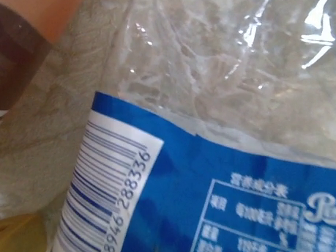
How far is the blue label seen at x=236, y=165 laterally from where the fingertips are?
1.4 cm to the right
